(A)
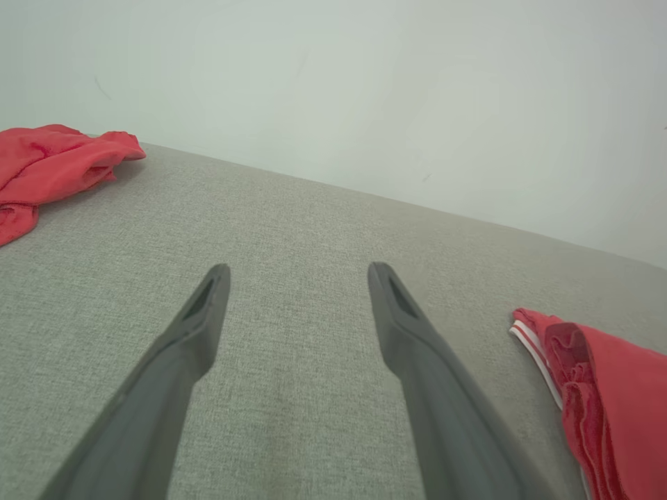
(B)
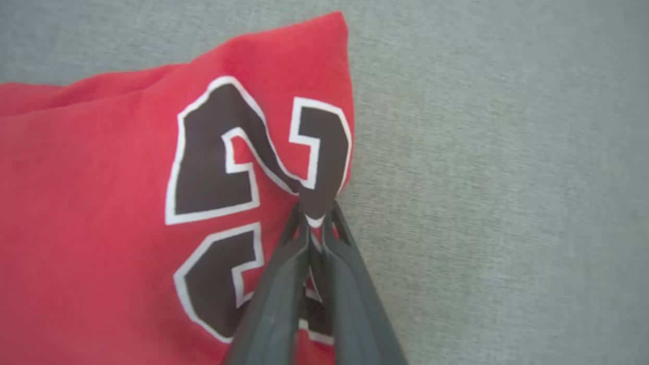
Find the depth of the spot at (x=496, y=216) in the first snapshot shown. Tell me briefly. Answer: Close to 692 millimetres.
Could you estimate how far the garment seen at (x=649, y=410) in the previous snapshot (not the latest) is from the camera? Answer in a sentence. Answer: That's 195 millimetres.
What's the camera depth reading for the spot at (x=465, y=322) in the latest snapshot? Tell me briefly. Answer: Looks like 124 millimetres.
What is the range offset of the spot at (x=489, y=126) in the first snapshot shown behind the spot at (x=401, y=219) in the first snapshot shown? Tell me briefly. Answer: Close to 202 millimetres.
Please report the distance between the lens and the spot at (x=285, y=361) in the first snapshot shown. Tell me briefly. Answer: Around 192 millimetres.
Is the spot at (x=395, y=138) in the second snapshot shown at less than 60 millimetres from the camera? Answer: no
